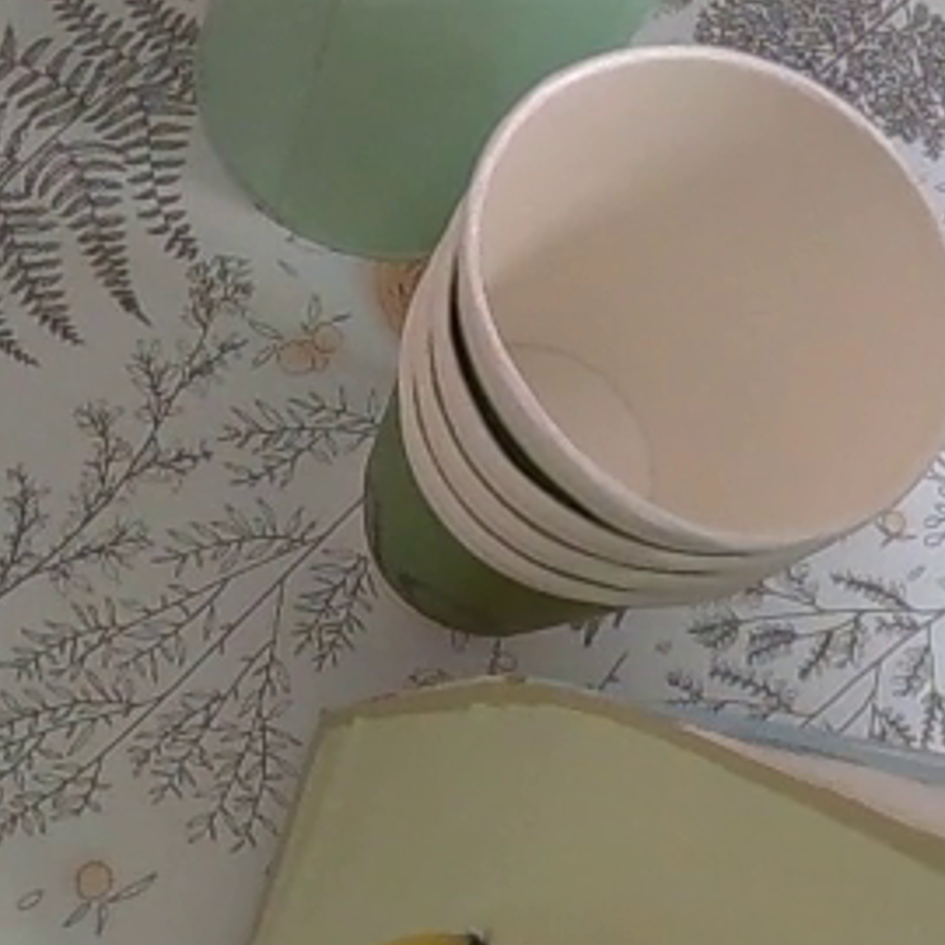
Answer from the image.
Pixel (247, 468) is 0 millimetres above the tabletop.
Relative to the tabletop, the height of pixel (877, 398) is 140 millimetres.
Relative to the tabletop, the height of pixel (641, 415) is 59 millimetres.
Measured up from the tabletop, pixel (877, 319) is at 141 millimetres.
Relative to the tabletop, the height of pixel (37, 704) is 0 millimetres.
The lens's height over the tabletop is 341 millimetres.
